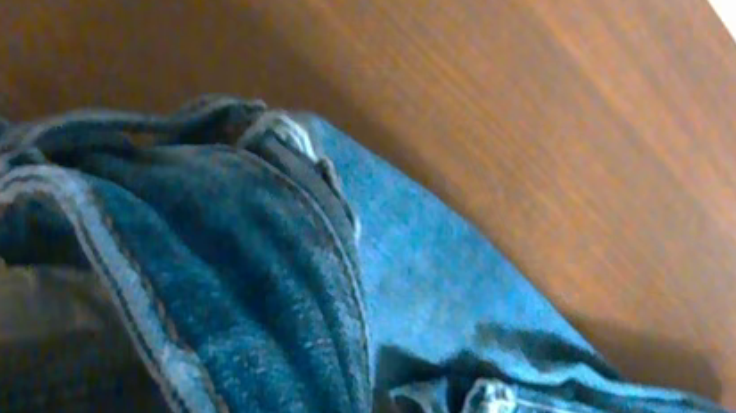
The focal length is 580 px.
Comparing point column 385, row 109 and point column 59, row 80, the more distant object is point column 385, row 109.
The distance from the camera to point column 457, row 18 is 13.5 in.
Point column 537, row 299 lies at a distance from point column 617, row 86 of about 6.7 in.
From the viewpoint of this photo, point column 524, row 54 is 14.6 in away.
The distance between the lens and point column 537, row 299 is 14.5 in.
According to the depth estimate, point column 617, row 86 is 16.6 in from the camera.
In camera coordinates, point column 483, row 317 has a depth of 13.3 in.
